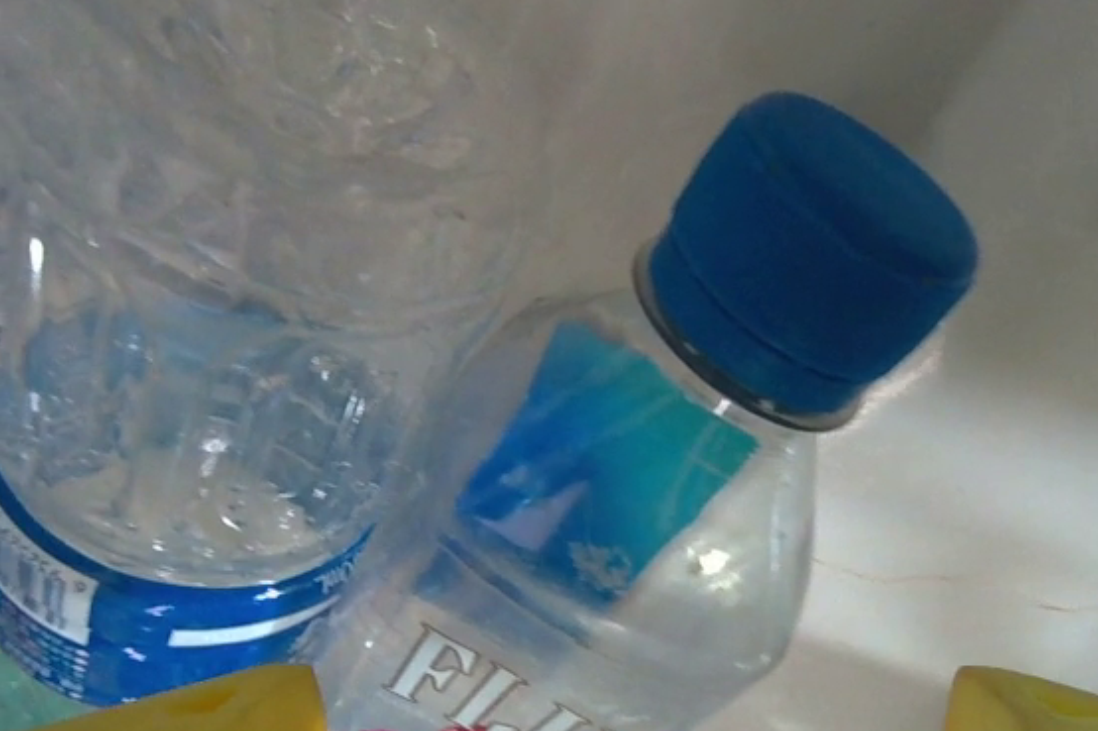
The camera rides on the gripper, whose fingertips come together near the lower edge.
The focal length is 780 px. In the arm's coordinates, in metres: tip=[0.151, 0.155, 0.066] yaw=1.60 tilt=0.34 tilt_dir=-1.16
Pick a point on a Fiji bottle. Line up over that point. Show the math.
Fiji bottle: pixel (609, 527)
Where the gripper would land: (637, 700)
Gap right in the picture ≈ -0.004 m
Gap up in the picture ≈ 0.023 m
Picture right, in the arm's axes = (cos(yaw), sin(yaw)) = (cos(1.60), sin(1.60)) = (-0.029, 1.000)
Picture up, in the arm's axes = (-sin(yaw), cos(yaw)) = (-1.000, -0.029)
Move = gap right × picture right + gap up × picture up = -0.004 × (-0.029, 1.000) + 0.023 × (-1.000, -0.029) = (-0.023, -0.005) m
New position = tip + move = (0.151, 0.155) + (-0.023, -0.005) = (0.128, 0.150) m
Distance to move = √((-0.023)² + (-0.005)²) = 0.024 m
Lined up before the move (within 0.02 m)? 0.024 ≥ 0.02, so no
